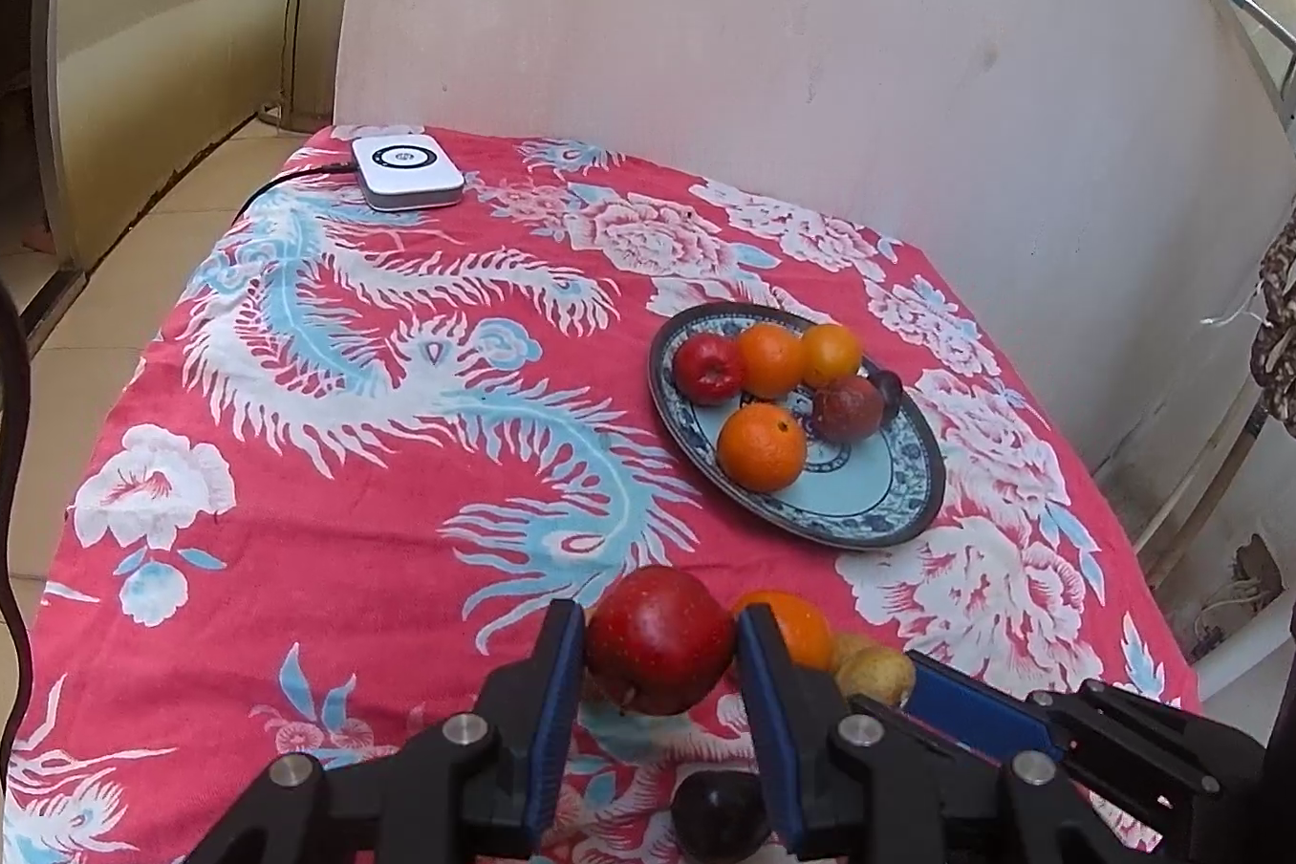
Gust hitting the red floral cloth @ (315, 427) on its outward-facing side: would it move right or left in the photo? -> right
If the red floral cloth @ (315, 427) were pushed to the right in the image, would it end up nearer the photo's centre? -> yes
